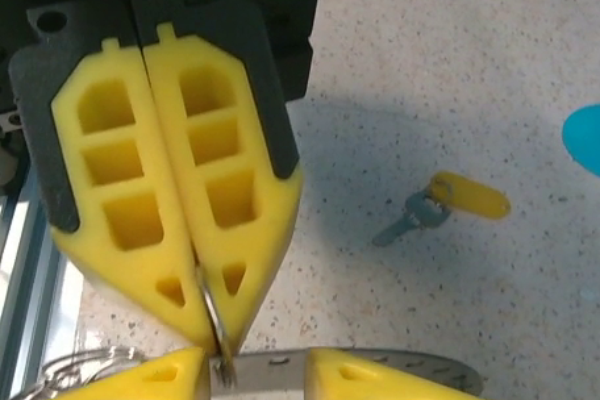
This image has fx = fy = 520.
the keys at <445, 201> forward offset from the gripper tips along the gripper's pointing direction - 214 mm
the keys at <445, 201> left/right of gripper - right
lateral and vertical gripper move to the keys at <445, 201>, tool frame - 119 mm right, then 80 mm down
